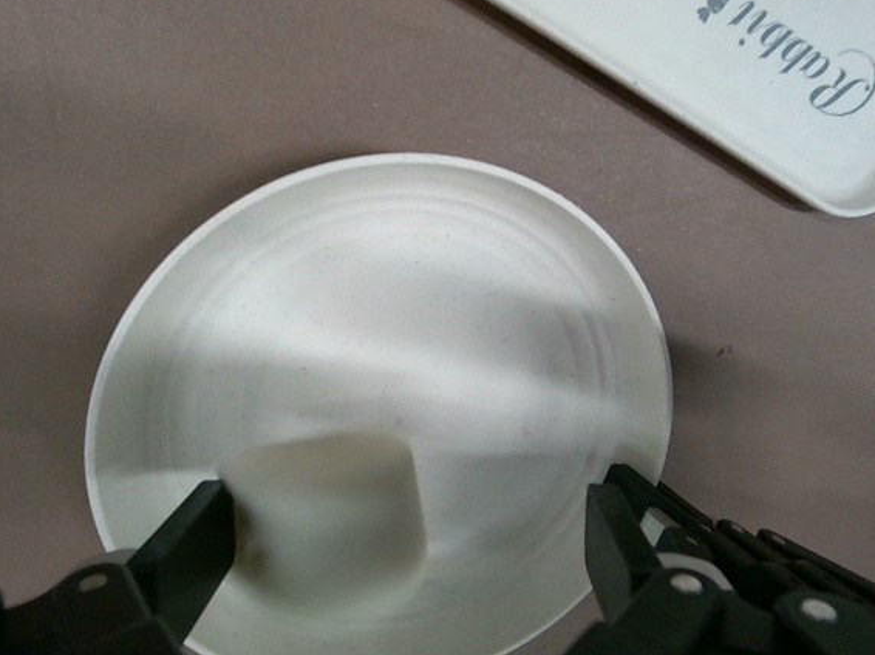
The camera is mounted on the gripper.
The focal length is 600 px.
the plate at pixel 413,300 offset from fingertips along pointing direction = 4.9 cm
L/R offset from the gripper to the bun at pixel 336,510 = left 1.9 cm
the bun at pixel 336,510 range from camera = 15.8 cm
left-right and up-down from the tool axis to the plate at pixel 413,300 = left 0.1 cm, up 5.5 cm
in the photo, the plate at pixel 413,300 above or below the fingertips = above
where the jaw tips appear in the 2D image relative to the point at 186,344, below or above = below
